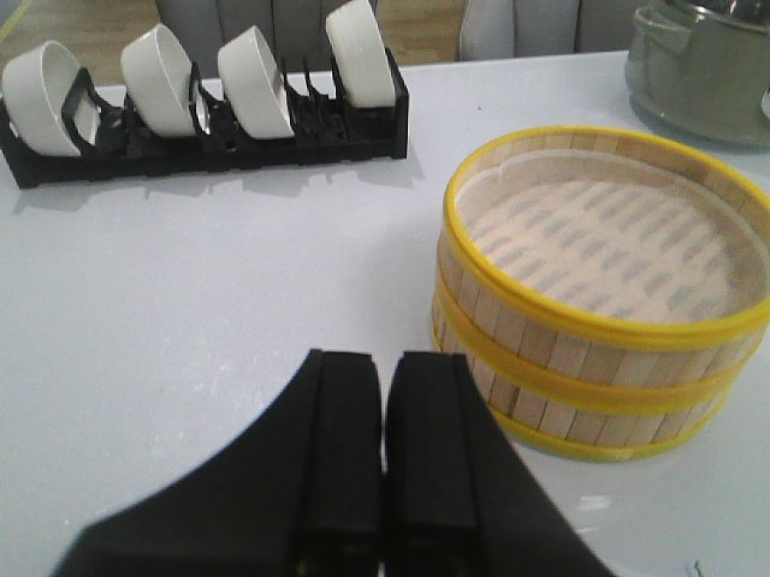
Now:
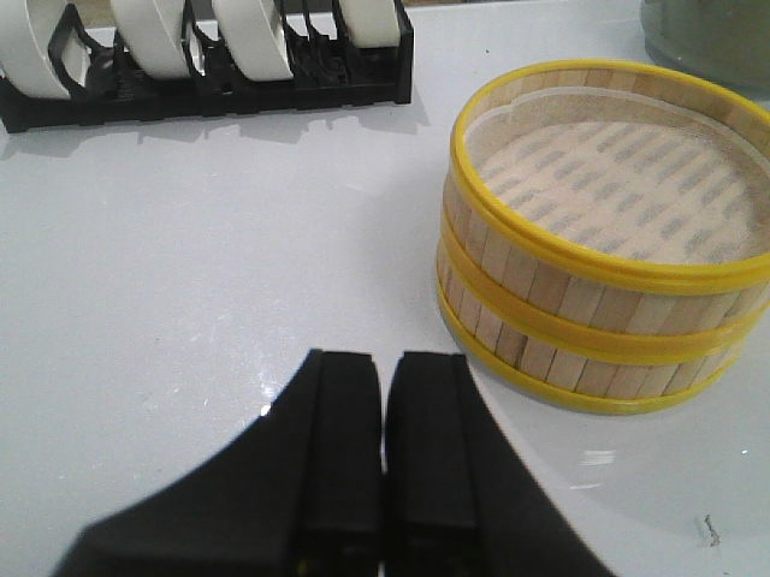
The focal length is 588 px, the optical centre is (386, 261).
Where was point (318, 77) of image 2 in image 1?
[318, 135]
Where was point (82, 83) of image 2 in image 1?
[92, 141]
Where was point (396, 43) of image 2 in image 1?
[392, 104]
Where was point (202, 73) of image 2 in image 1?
[207, 132]
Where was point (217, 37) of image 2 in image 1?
[221, 98]
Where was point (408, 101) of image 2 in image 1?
[404, 156]
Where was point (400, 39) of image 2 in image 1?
[395, 100]
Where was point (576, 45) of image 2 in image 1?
[564, 102]
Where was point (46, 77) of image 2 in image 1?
[57, 136]
